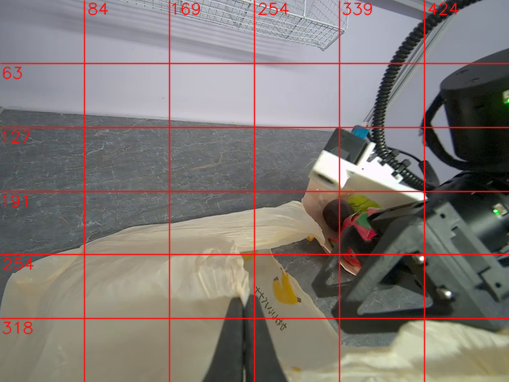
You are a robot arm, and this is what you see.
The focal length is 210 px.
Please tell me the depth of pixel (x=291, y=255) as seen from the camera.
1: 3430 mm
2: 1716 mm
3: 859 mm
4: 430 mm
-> 4
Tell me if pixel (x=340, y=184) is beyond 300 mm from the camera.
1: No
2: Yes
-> 1
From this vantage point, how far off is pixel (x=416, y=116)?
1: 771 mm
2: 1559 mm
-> 1
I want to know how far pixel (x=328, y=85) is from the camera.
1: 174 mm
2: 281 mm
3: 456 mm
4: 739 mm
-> 4
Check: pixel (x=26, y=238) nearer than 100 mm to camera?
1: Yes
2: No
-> 2
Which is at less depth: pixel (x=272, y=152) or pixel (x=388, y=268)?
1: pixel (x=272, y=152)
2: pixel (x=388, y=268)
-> 2
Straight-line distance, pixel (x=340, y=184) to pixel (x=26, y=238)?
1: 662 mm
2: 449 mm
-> 2
